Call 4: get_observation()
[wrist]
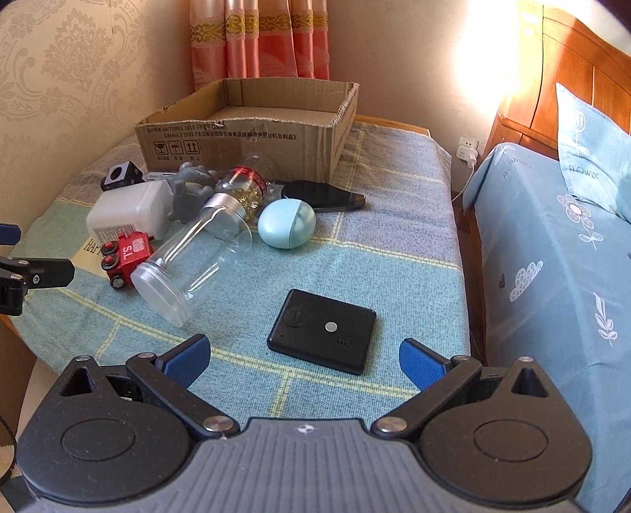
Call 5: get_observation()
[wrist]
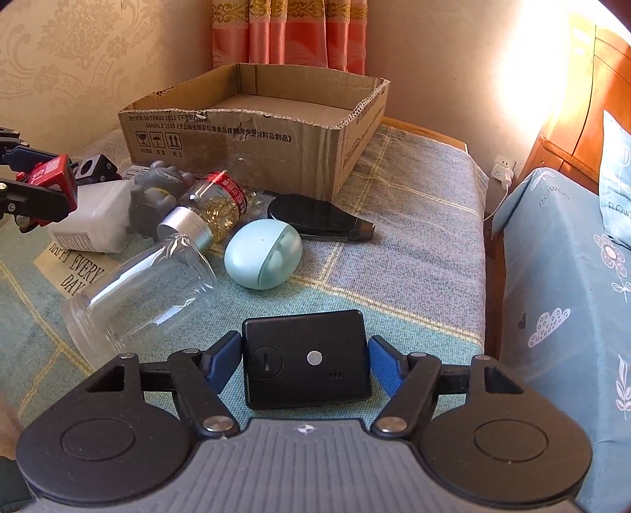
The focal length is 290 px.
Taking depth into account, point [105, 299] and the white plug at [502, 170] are 1.22 m apart.
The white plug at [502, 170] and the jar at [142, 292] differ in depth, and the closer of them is the jar.
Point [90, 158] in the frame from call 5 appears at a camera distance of 0.22 m.
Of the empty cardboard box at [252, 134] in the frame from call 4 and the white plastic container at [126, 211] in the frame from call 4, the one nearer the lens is the white plastic container.
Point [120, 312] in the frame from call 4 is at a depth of 0.21 m.
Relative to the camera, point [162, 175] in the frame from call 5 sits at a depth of 0.21 m.
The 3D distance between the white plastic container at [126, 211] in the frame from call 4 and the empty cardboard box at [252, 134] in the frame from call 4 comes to 0.15 m.
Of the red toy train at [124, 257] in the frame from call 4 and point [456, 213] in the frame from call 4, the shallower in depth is the red toy train at [124, 257] in the frame from call 4.
